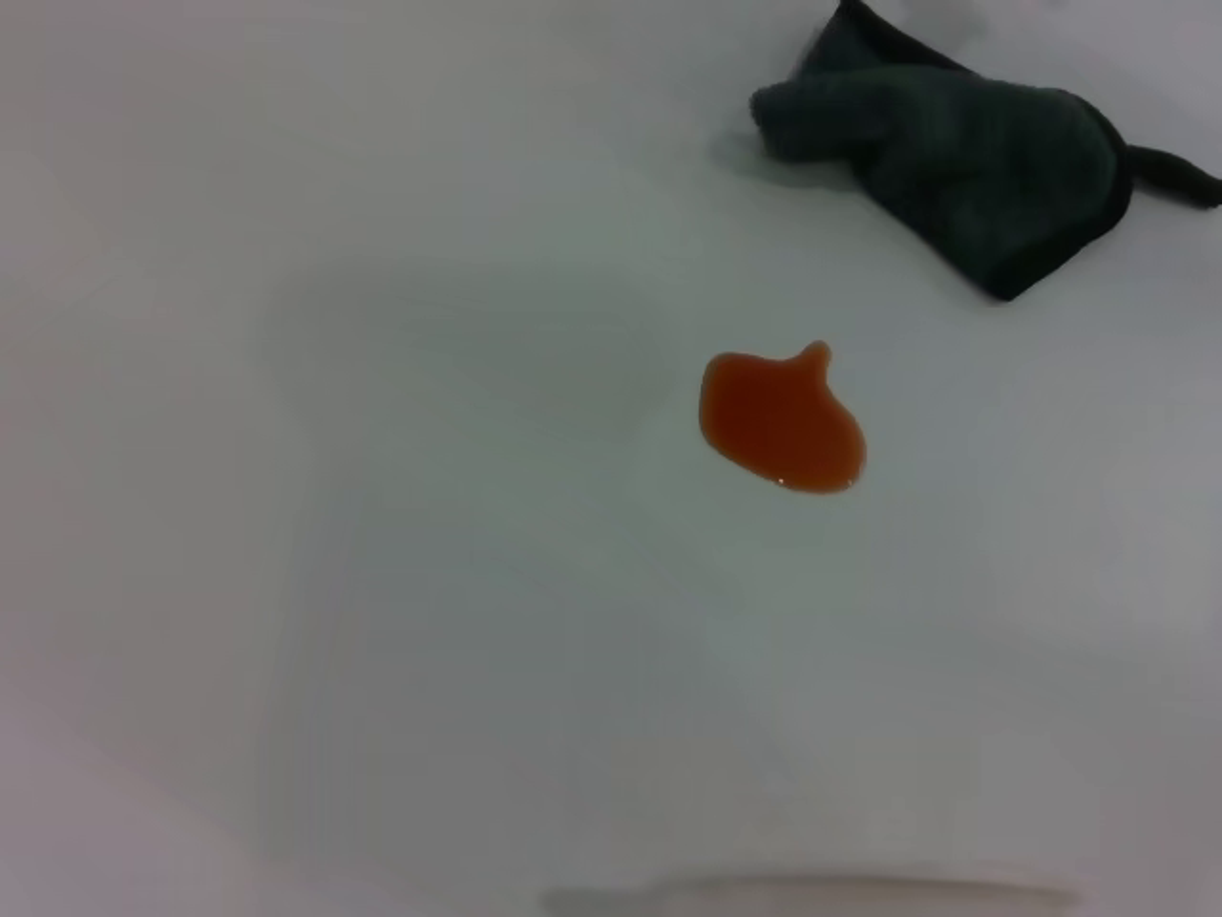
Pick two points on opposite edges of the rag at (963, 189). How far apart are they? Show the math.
Real size ~ 5.8 cm
Endpoints: (930, 246), (1024, 86)
Size in pixels = sqrt((1024 - 930)**2 + (246 - 86)**2) = 186 px
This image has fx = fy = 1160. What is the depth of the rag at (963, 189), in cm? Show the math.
Depth = focal length * real size / size in pixels = 1160 * 5.8 / 186 = 36.2 cm
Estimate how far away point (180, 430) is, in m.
0.25
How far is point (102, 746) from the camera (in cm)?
21.4
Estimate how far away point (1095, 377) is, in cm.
35.1
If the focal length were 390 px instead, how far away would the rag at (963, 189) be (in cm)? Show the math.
Depth = focal length * real size / size in pixels = 390 * 5.8 / 186 = 12.2 cm
